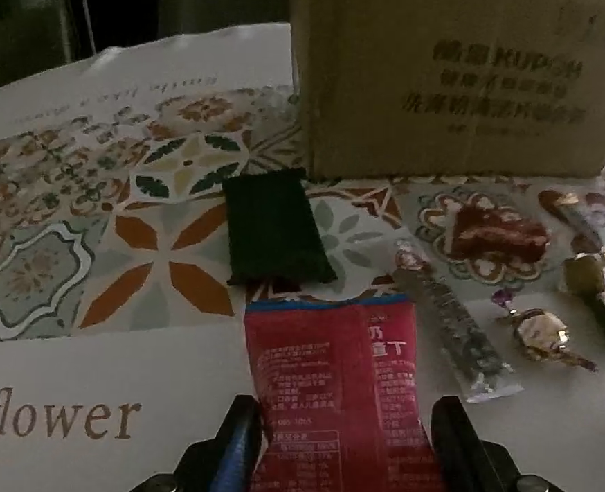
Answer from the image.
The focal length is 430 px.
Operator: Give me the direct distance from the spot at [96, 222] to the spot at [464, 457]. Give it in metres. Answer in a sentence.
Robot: It comes to 0.251 m.
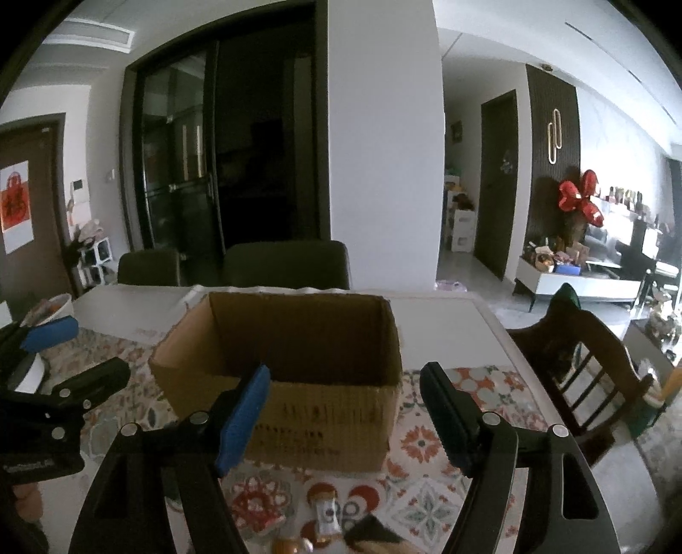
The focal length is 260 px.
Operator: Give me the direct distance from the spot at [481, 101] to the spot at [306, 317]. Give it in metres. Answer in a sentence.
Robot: It comes to 3.620 m.
